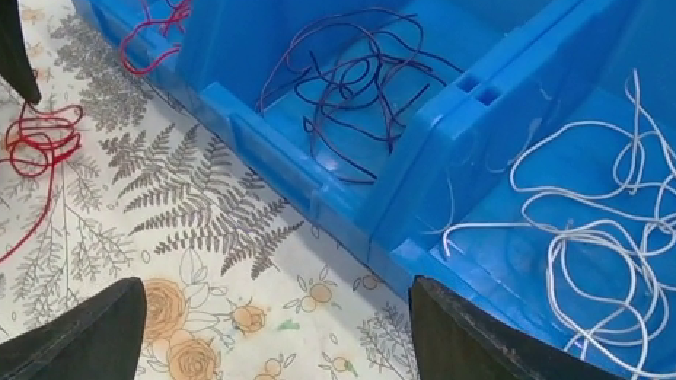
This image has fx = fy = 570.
[INFO] remaining fingertip advance to the blue bin located at (667, 18): 21.9 cm
[INFO] hand lateral shift for the blue bin located at (667, 18): 22.4 cm to the right
